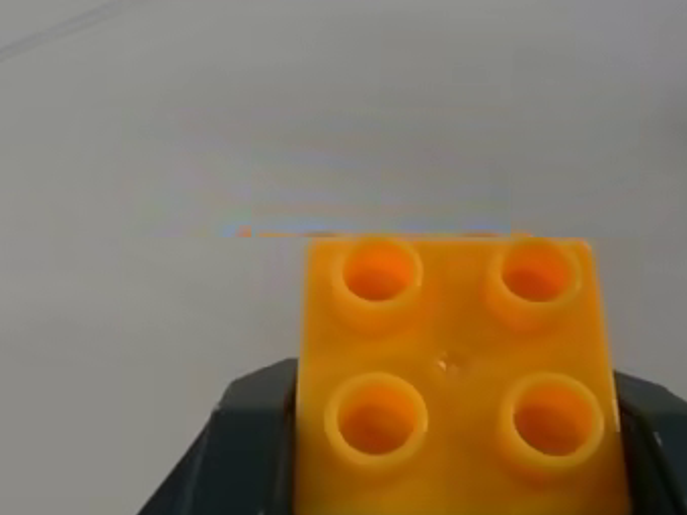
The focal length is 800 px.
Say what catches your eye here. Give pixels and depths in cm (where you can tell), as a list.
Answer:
- pale bench (39, 153)
- orange-yellow cube (456, 402): 8.0 cm

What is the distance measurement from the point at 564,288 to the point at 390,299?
20 millimetres

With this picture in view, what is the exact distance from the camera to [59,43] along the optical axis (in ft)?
0.86

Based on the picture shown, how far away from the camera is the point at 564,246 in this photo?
8.8cm

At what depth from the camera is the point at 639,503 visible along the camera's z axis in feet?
0.23

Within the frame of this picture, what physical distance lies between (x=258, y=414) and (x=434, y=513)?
0.064ft

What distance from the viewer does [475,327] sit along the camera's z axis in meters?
0.09

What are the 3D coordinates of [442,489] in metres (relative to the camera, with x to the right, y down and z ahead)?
(0.010, 0.022, 0.075)

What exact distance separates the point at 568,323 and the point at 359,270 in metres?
0.02

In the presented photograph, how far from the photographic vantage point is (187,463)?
7.3 centimetres

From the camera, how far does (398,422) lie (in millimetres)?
80

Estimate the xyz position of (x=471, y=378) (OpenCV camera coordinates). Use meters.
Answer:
(0.013, 0.012, 0.081)

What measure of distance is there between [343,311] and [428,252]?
12mm

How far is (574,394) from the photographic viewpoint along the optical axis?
0.252ft

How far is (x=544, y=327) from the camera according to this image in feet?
0.27
